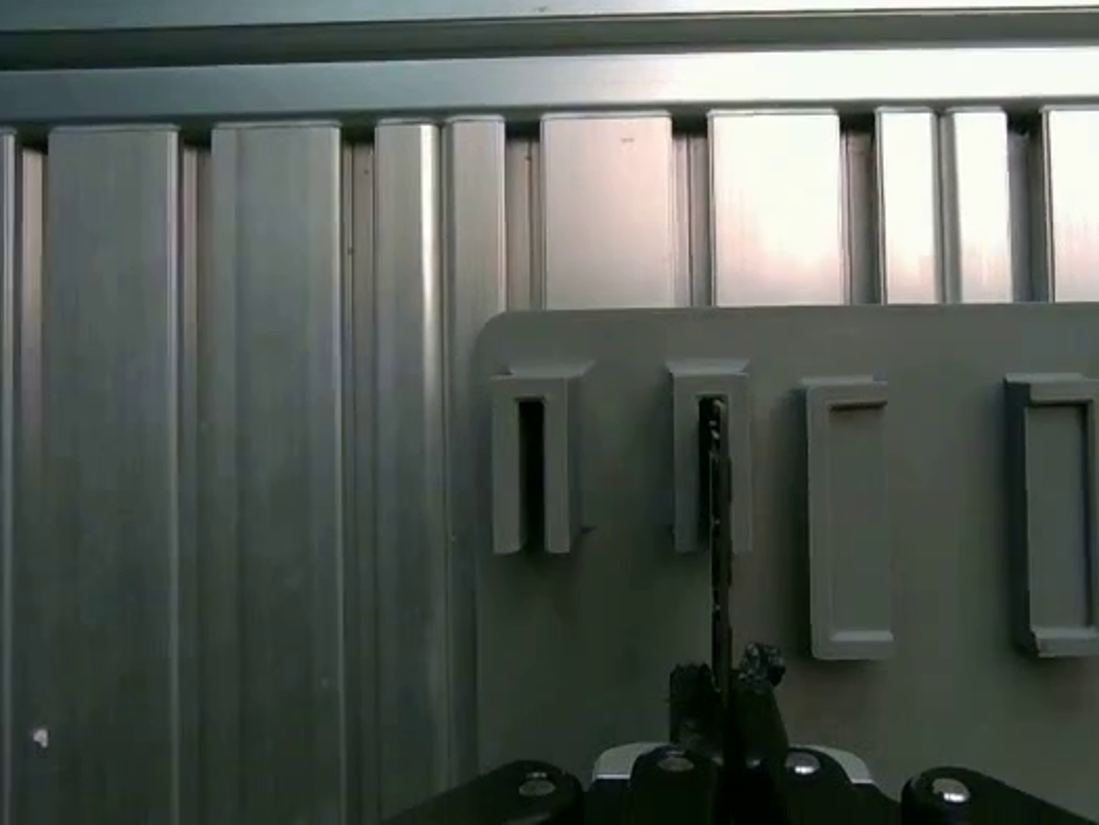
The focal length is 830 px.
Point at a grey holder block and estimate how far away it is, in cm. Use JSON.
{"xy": [1060, 415], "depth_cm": 17.9}
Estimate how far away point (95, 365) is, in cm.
19.6
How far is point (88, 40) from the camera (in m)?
0.199
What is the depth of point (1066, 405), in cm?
17.9
